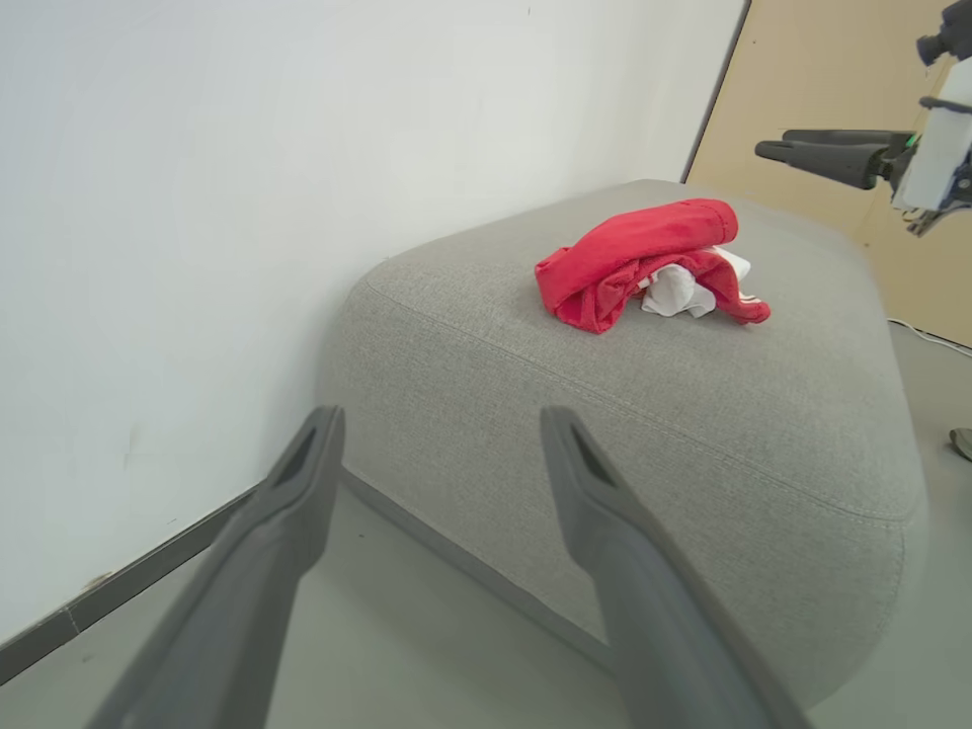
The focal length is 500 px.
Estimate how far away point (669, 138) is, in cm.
133.9
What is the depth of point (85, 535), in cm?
44.7
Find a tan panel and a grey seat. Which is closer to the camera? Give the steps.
Tan panel: at (819, 81), depth ≈ 140.9 cm
Grey seat: at (616, 404), depth ≈ 38.1 cm
Comparison: 38.1 < 140.9
Closer: grey seat
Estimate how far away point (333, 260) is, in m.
0.55
